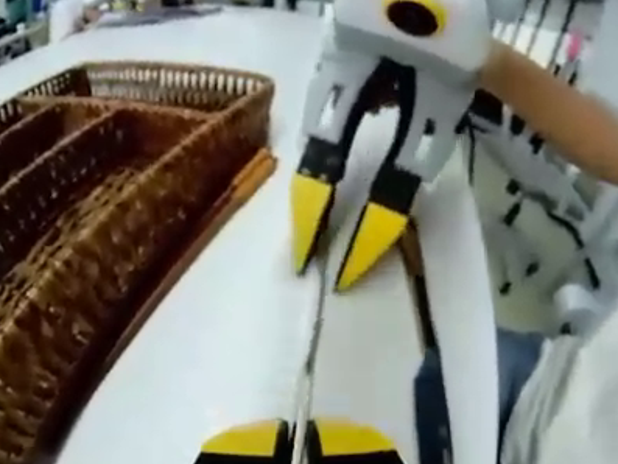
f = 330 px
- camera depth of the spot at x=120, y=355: 12 centimeters.
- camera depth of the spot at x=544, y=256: 157 centimeters.
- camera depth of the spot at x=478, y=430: 13 centimeters.
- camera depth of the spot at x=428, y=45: 13 centimeters.
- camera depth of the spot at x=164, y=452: 10 centimeters.
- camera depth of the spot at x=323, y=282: 17 centimeters.
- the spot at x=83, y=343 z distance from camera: 11 centimeters.
